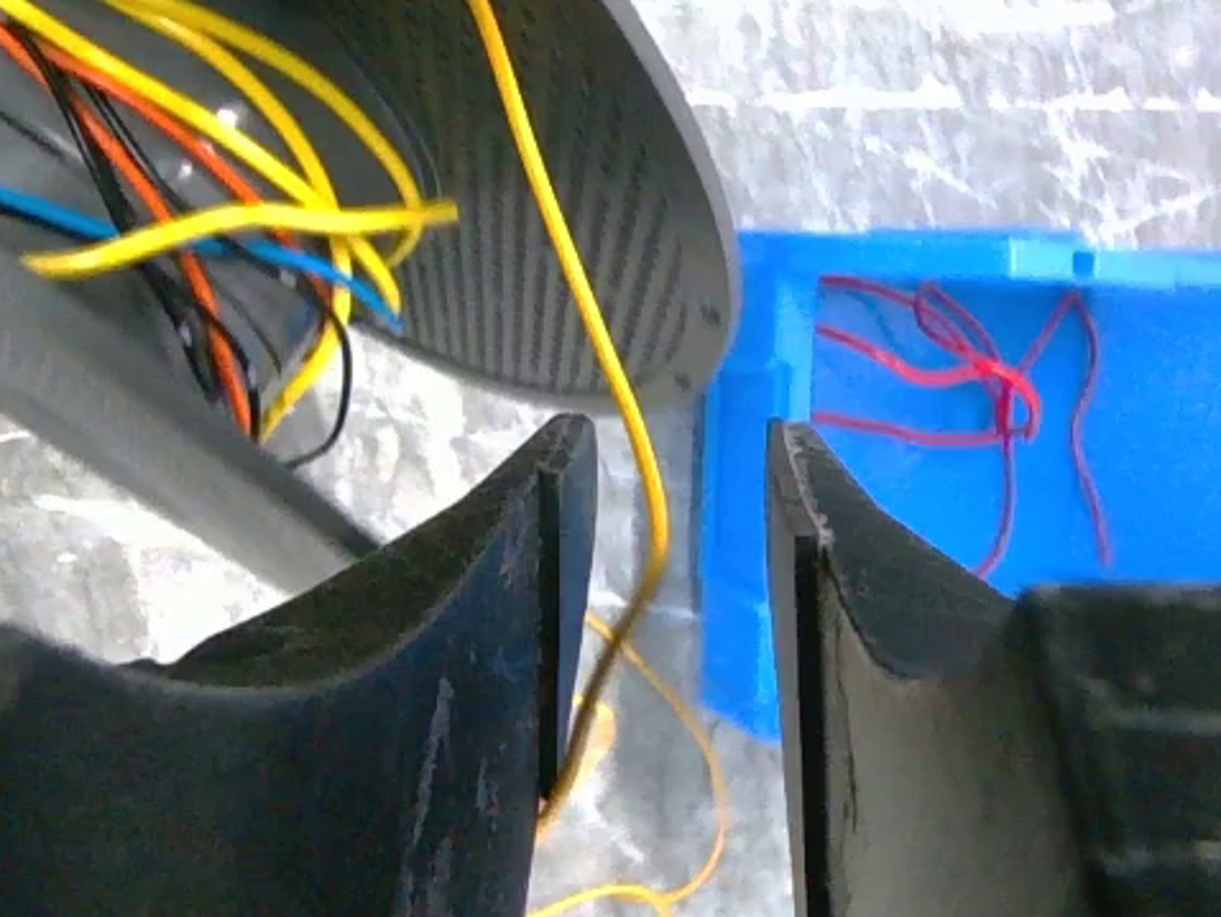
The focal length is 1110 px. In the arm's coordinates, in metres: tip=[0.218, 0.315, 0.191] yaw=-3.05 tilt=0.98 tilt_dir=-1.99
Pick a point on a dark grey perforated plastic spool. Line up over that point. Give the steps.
Dark grey perforated plastic spool: at (496, 325)
Going straight down, the gripper lands at: (296, 342)
Gap right in the image ≈ 0.004 m
Gap up in the image ≈ 0.012 m
Image right, in the arm's axes = (cos(yaw), sin(yaw)) = (cos(-3.05), sin(-3.05)) = (-0.996, -0.091)
Image up, in the arm's axes = (-sin(yaw), cos(yaw)) = (0.091, -0.996)
Move = gap right · image right + gap up · image up = 0.004 · (-0.996, -0.091) + 0.012 · (0.091, -0.996) = (-0.003, -0.012) m
Goal = tip + move = (0.218, 0.315) + (-0.003, -0.012) = (0.215, 0.303) m
Length of the move = √((-0.003)² + (-0.012)²) = 0.012 m
Lined up to begin with (within 0.02 m)? 0.012 < 0.02, so yes
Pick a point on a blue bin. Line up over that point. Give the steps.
Blue bin: at (1217, 412)
Going straight down, the gripper lands at: (296, 342)
Gap right in the image ≈ 0.346 m
Gap up in the image ≈ -0.042 m
Image right, in the arm's axes = (cos(yaw), sin(yaw)) = (cos(-3.05), sin(-3.05)) = (-0.996, -0.091)
Image up, in the arm's axes = (-sin(yaw), cos(yaw)) = (0.091, -0.996)
Move = gap right · image right + gap up · image up = 0.346 · (-0.996, -0.091) + (-0.042) · (0.091, -0.996) = (-0.348, 0.010) m
Goal = tip + move = (0.218, 0.315) + (-0.348, 0.010) = (-0.130, 0.325) m
Length of the move = √((-0.348)² + 0.010²) = 0.348 m
Lined up to begin with (within 0.02 m)? 0.348 ≥ 0.02, so no
